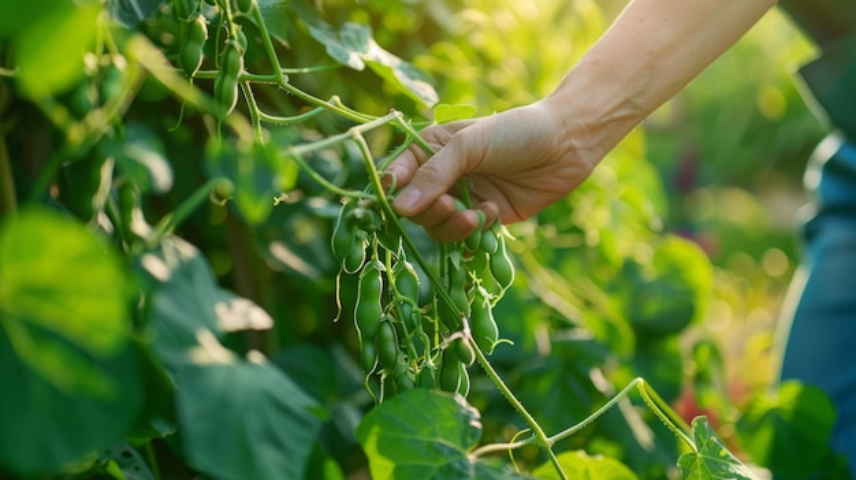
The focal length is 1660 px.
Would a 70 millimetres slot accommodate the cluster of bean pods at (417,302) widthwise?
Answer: No
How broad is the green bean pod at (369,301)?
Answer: 16 millimetres
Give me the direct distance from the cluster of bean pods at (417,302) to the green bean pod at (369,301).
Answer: 56 millimetres
